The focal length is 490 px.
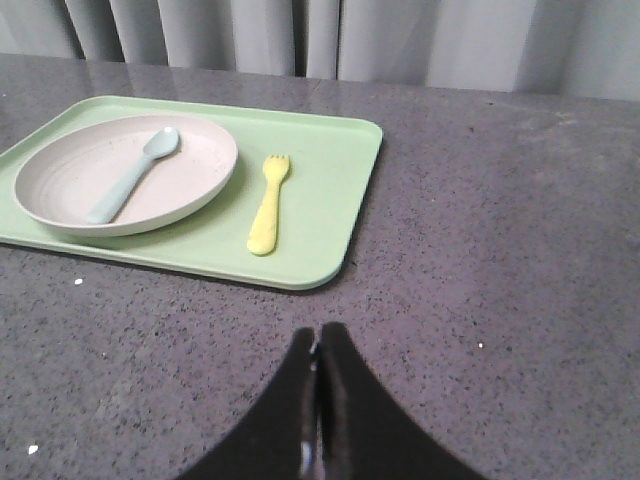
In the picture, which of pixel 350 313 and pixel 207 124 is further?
pixel 207 124

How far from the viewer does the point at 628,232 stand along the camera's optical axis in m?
0.41

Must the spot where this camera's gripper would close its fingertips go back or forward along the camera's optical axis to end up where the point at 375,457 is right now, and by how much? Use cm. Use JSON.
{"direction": "back", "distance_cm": 5.2}

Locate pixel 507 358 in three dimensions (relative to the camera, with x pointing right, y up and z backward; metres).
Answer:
(0.121, -0.082, -0.315)

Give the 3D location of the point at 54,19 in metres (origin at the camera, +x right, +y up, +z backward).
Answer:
(-0.394, 0.313, -0.745)

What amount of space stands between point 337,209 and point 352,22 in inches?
12.46

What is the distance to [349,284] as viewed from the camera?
14.56 inches

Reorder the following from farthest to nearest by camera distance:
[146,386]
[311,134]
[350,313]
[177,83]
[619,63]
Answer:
[177,83] > [619,63] > [311,134] > [350,313] > [146,386]

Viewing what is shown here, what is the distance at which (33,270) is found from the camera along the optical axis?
39.0 centimetres

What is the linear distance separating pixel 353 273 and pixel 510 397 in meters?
0.14

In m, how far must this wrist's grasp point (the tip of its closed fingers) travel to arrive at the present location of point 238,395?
0.20

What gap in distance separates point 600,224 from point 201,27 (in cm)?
57.8

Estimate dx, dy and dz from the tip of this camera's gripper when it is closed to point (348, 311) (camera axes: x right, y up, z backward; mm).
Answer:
(19, -27, -233)

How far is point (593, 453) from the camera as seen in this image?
266mm

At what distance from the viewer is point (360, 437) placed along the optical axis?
7.0 centimetres

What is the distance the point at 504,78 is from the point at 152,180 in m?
0.46

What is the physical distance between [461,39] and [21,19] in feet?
2.14

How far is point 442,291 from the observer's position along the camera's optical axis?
0.36 m

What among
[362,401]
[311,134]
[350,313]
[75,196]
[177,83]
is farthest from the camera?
[177,83]

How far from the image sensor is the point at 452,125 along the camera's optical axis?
1.860 ft

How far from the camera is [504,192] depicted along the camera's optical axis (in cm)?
46.0

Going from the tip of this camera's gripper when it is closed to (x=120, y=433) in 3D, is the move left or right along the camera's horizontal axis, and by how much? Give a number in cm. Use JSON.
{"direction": "left", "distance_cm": 11.5}

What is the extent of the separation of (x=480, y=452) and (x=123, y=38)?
0.73 metres

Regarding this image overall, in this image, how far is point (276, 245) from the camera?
1.327 feet

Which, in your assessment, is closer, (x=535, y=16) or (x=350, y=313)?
(x=350, y=313)

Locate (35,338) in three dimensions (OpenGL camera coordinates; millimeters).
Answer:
(-191, -75, -337)
